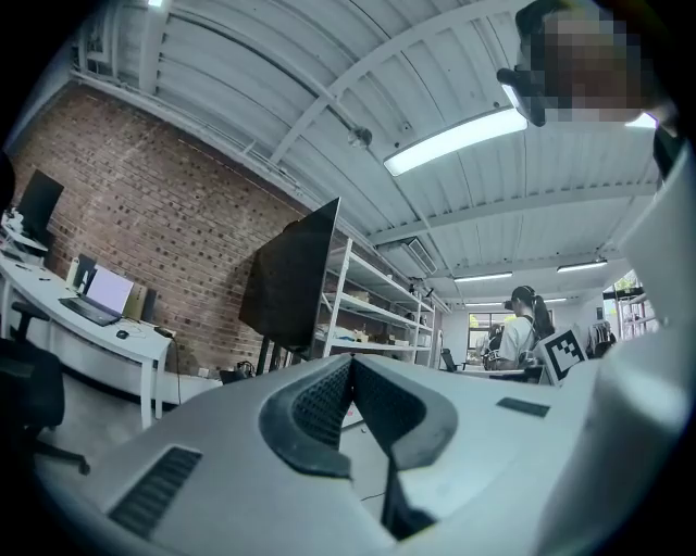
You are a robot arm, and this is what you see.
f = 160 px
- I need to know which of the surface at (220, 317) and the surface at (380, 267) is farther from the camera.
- The surface at (380, 267)
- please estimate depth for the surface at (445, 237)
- Approx. 253 centimeters
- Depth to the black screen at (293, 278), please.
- Approx. 78 centimeters
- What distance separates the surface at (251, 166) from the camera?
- Approx. 147 centimeters
